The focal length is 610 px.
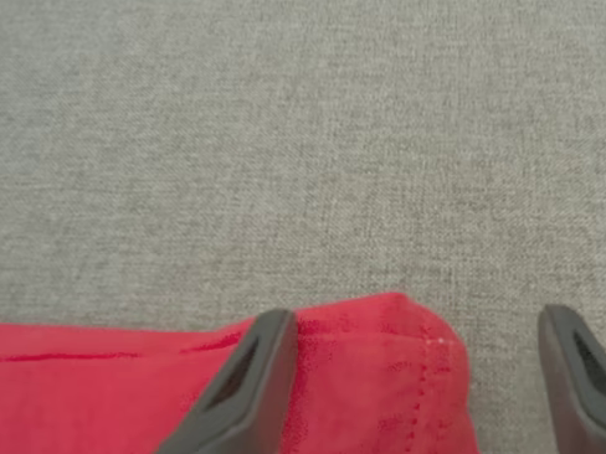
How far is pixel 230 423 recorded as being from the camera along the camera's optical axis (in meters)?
0.087

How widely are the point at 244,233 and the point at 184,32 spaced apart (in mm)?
84

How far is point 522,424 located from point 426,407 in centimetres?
1.8

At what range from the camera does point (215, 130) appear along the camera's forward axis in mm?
168

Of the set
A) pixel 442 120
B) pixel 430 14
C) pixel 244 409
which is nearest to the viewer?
pixel 244 409

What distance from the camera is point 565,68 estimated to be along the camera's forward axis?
0.157 meters

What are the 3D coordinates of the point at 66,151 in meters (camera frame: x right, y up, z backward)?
(-0.059, 0.018, -0.174)

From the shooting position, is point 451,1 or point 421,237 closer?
point 421,237

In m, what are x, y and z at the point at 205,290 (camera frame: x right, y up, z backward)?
(-0.020, -0.014, -0.136)

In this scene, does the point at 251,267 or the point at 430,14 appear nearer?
the point at 251,267

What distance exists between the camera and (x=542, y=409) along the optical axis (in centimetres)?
10.3

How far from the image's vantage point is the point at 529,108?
0.151m

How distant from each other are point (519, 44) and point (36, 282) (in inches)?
5.35

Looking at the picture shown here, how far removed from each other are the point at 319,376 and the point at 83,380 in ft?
0.160

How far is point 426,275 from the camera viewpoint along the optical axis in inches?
4.96

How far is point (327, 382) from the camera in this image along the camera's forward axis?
114mm

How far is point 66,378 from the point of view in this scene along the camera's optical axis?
0.131 metres

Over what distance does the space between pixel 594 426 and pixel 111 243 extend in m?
0.114

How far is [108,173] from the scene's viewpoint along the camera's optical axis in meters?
0.166

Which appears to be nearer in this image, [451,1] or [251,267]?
[251,267]

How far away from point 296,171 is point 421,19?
6.8 cm

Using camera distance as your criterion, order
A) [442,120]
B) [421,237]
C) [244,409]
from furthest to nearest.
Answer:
[442,120] > [421,237] > [244,409]

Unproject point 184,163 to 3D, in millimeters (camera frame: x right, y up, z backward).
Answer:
(-28, 15, -162)
